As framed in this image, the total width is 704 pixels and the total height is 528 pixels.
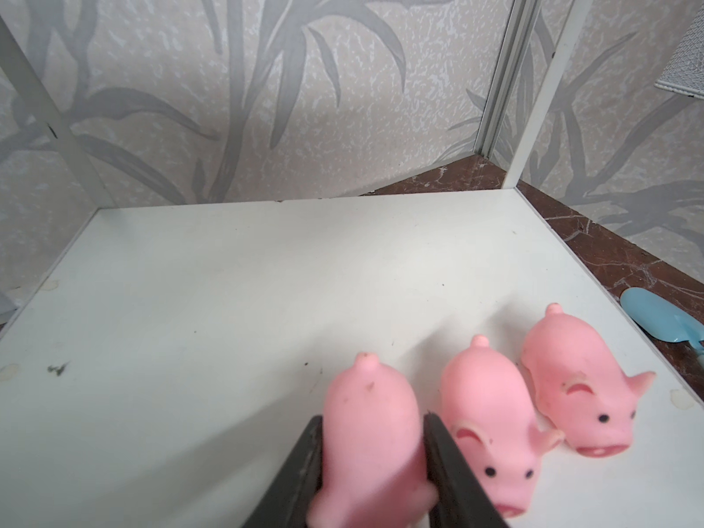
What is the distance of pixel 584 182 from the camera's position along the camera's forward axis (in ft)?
1.709

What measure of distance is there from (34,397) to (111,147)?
0.307m

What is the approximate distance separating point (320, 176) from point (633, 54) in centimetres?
50.7

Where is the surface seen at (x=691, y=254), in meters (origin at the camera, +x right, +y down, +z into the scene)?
(0.538, -0.013, 0.425)

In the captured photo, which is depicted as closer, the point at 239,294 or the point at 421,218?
the point at 239,294

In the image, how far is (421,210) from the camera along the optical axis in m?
0.203

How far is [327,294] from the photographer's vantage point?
0.505ft

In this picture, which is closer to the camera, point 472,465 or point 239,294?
point 472,465

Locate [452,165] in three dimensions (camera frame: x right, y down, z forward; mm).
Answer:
(203, -185, 579)

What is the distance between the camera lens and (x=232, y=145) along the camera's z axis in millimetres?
401

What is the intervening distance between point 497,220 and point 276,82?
33.1cm

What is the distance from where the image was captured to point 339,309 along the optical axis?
14.7cm

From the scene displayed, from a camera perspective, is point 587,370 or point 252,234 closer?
point 587,370

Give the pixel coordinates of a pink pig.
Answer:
(368, 393)

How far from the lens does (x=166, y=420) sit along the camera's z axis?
4.51 inches

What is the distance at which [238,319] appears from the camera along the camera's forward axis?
0.144 m

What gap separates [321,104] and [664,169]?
1.751 ft

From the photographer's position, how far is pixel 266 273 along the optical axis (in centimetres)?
16.3
